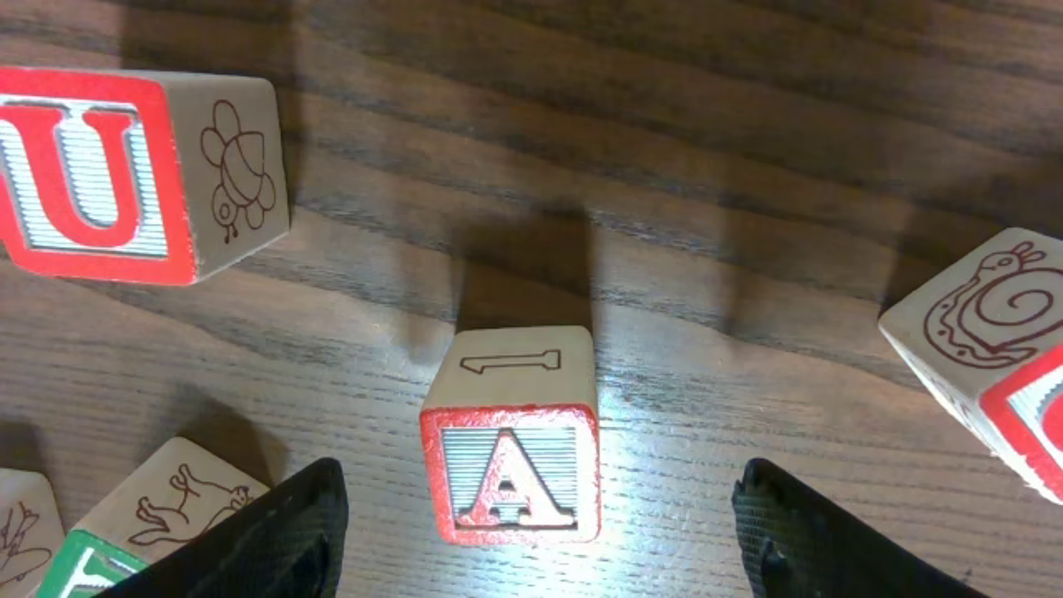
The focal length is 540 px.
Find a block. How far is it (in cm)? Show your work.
Location: (145, 193)
Endpoints: (140, 280), (146, 71)
Size in the image = √((146 - 140)² + (280 - 71)²) = 209 px
True size ≈ 3.0 cm
Depth = focal length · true size / size in the image = 540 · 3.0 / 209 = 7.8 cm
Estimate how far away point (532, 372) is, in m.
0.096
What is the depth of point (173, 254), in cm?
7.9
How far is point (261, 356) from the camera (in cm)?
12.1
